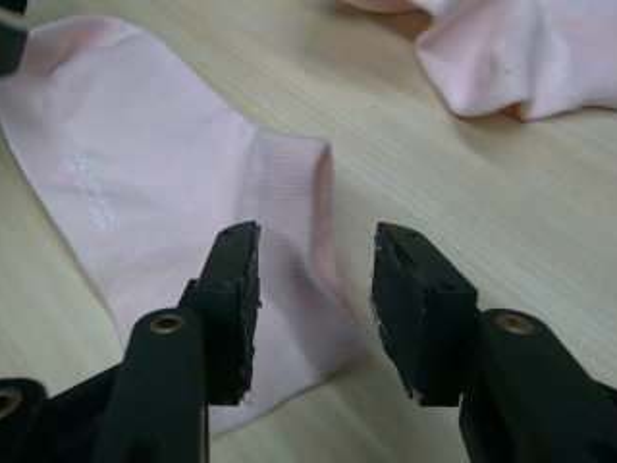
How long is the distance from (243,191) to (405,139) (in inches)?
2.40

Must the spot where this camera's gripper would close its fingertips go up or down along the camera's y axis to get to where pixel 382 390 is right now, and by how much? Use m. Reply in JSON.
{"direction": "down", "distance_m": 0.040}

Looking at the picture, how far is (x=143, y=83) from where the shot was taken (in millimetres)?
170

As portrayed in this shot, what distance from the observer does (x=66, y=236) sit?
0.488 ft

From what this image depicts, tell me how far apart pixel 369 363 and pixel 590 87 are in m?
0.12

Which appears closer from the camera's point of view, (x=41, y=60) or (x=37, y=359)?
(x=37, y=359)

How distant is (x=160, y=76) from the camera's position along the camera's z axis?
0.17 m

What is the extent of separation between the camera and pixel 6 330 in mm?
140

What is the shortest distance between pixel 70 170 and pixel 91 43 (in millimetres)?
61

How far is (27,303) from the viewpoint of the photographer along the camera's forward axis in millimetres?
143

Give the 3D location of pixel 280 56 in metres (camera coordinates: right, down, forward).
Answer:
(-0.012, -0.072, 0.173)

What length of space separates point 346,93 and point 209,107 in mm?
54

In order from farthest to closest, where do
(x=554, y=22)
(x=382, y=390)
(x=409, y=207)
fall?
(x=554, y=22) > (x=409, y=207) > (x=382, y=390)

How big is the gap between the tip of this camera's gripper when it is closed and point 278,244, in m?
0.01

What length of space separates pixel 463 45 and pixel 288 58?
68 millimetres

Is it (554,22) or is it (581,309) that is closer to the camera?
(581,309)

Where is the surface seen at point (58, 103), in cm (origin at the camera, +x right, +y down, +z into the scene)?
(-10.8, -5.5, 17.3)

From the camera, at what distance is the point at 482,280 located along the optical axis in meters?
0.13

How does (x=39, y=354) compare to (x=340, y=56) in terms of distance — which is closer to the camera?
(x=39, y=354)

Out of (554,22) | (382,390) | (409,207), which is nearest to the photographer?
(382,390)

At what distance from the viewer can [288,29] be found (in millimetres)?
178

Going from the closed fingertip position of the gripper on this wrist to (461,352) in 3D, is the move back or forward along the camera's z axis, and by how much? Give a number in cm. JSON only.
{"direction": "back", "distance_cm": 3.8}

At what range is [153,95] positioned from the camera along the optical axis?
16.8 cm

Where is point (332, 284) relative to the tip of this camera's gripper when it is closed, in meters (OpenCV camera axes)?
(0.006, 0.010, 0.021)

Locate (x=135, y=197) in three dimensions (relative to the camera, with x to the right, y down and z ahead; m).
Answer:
(-0.064, -0.012, 0.150)

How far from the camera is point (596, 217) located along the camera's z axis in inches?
5.33

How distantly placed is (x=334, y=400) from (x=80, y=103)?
0.15 m
